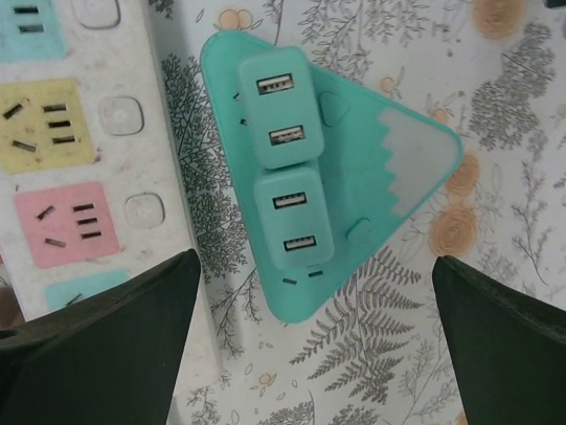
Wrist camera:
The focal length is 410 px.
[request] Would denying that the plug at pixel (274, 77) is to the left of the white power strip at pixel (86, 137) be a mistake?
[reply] No.
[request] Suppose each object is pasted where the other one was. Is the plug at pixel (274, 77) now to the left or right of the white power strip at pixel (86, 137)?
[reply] Left.
